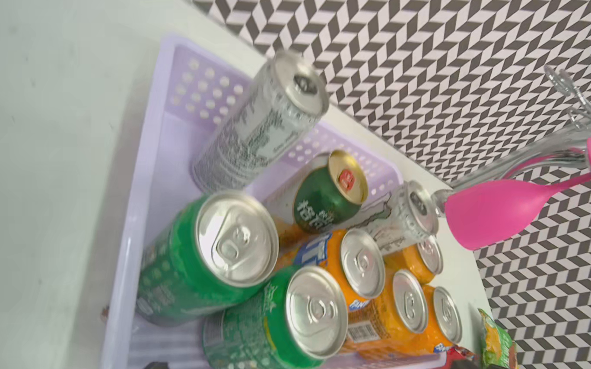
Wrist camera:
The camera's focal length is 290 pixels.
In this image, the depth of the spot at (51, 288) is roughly 18.9 centimeters.
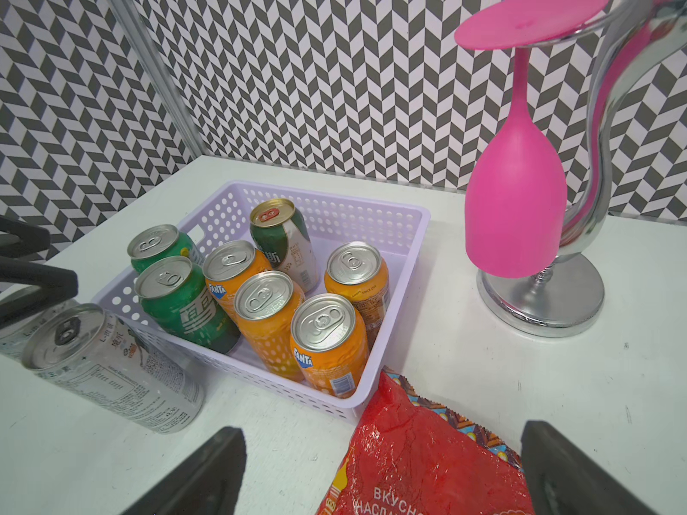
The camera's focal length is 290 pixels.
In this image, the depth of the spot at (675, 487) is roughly 21.6 centimeters.
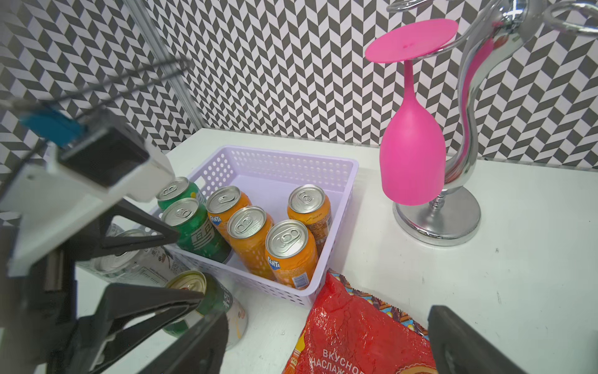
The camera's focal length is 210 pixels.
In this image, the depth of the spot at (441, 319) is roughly 8.0 centimeters.
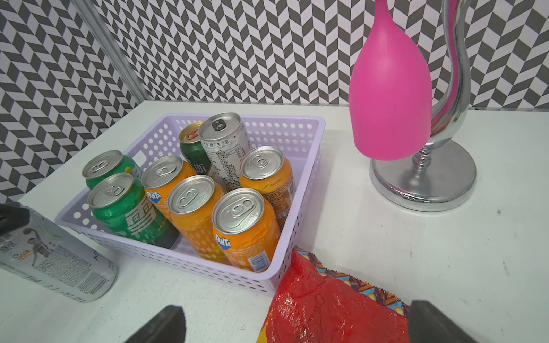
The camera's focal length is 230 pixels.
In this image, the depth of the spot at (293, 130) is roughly 38.9 centimeters.
